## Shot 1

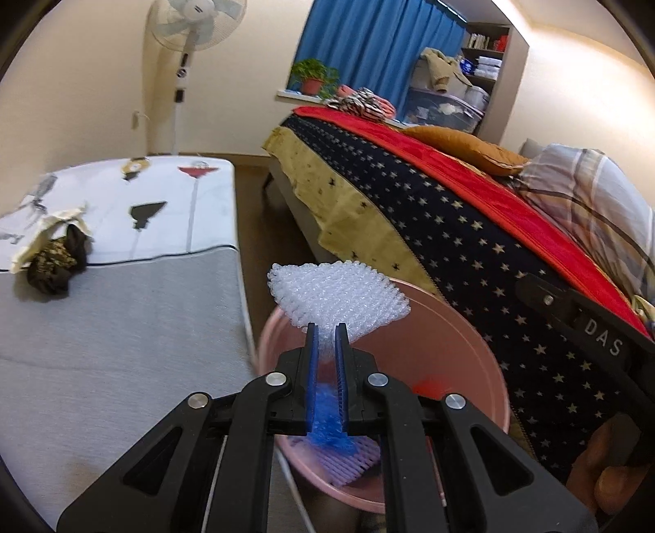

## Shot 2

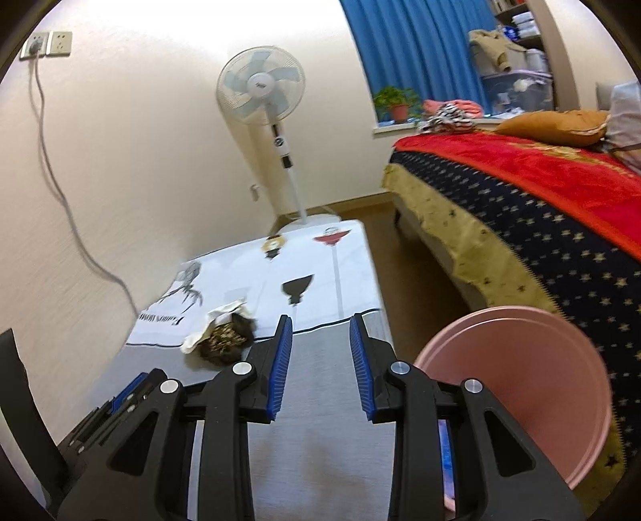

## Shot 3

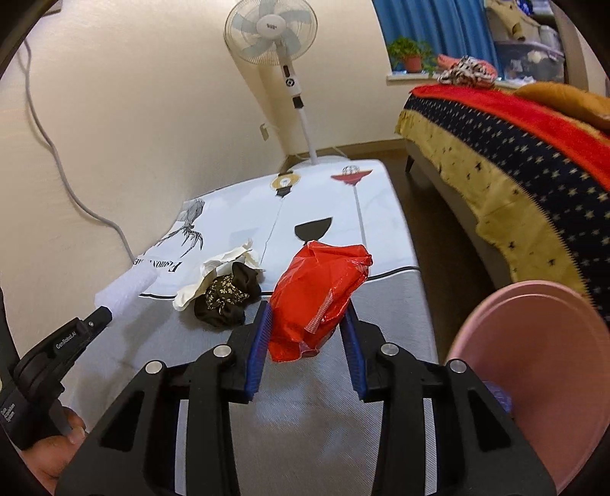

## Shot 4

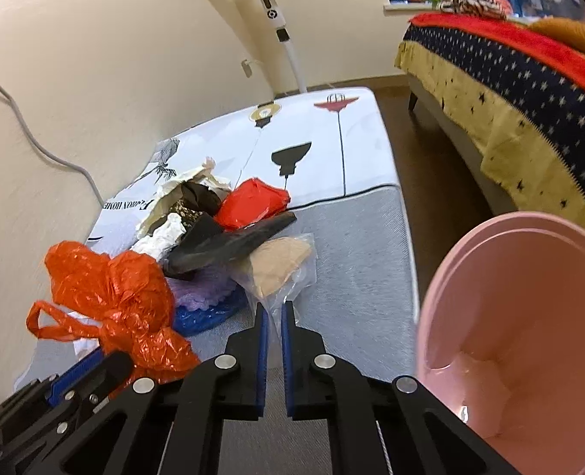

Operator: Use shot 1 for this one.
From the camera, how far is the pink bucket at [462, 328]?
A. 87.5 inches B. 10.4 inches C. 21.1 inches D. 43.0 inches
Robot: B. 10.4 inches
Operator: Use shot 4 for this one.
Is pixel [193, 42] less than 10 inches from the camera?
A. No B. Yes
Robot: A. No
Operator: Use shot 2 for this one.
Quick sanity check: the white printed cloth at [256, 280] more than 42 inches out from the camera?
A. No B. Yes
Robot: A. No
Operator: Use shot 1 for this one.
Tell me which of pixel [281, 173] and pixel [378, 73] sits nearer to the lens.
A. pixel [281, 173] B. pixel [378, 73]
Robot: A. pixel [281, 173]
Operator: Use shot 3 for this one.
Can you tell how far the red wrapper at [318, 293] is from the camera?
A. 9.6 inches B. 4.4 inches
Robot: B. 4.4 inches
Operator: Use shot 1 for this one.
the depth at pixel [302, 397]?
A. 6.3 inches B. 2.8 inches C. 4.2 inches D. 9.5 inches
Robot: B. 2.8 inches
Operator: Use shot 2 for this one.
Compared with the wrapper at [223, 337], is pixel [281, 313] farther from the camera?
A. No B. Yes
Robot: B. Yes
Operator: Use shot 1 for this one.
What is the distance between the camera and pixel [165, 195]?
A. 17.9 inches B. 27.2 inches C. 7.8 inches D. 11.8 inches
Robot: D. 11.8 inches
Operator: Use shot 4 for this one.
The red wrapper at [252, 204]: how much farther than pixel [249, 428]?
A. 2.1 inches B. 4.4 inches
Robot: B. 4.4 inches
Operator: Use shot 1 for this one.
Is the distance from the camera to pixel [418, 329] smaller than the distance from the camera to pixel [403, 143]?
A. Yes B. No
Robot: A. Yes
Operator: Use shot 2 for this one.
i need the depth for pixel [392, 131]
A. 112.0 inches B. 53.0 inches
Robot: B. 53.0 inches
